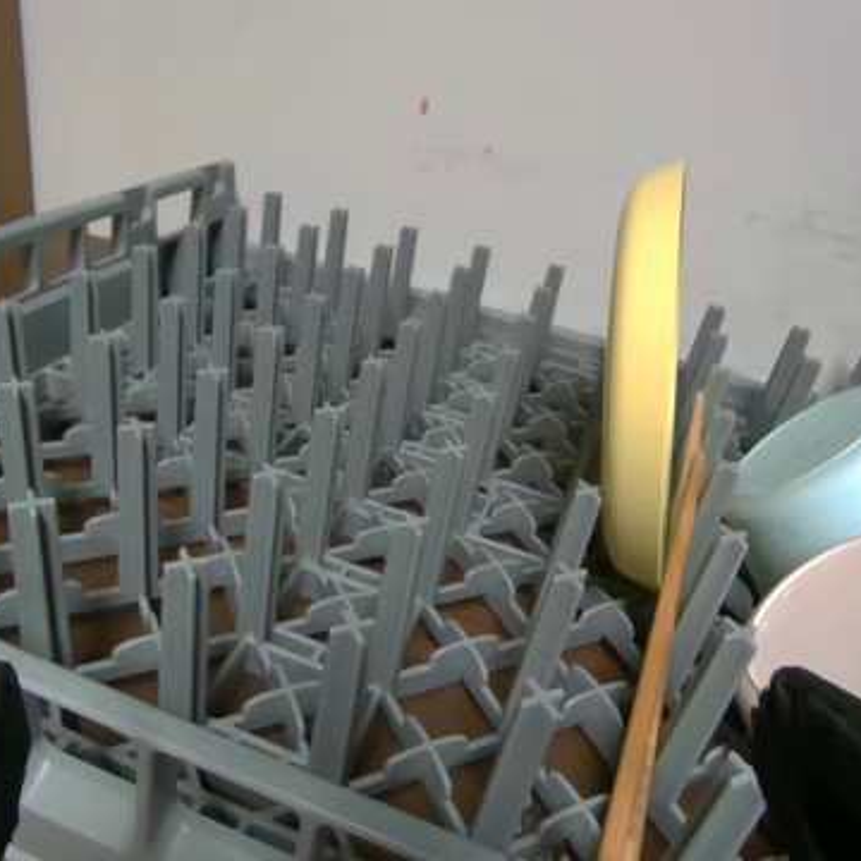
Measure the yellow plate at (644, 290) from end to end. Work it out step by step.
Physical span ≈ 15.1 cm
Edges: (632, 576), (648, 175)
Span in the image = √((648 − 632)² + (576 − 175)²) = 401 px
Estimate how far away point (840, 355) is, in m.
0.55
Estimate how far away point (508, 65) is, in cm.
53.2
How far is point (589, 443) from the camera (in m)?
0.47
